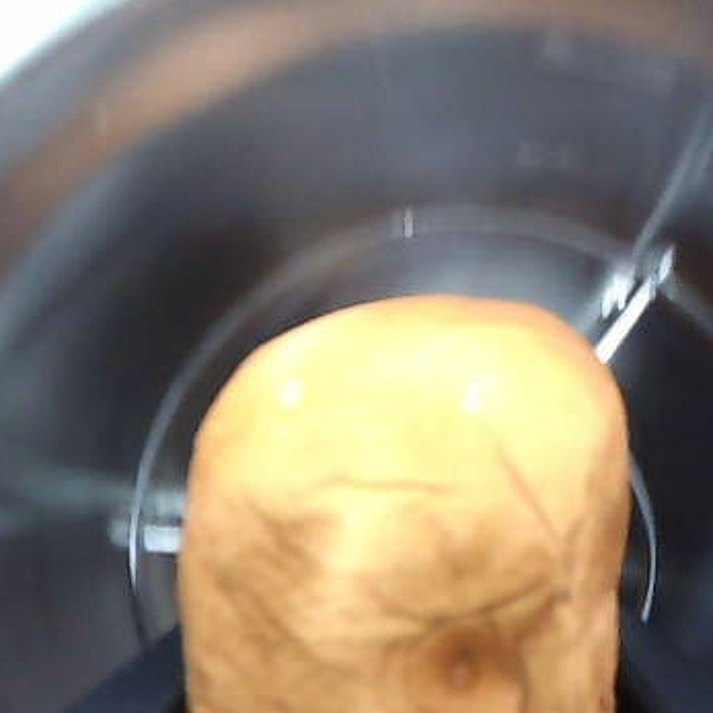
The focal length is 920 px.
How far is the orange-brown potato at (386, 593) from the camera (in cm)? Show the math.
Real size ≈ 4.2 cm
Endpoints: (177, 593), (619, 593)
Size in pixels = 619 - 177 = 442 px
Distance = focal length × real size / size in pixels = 920 × 4.2 / 442 = 8.7 cm
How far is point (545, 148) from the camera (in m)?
0.132
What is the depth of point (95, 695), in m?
0.092
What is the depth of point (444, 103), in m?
0.128
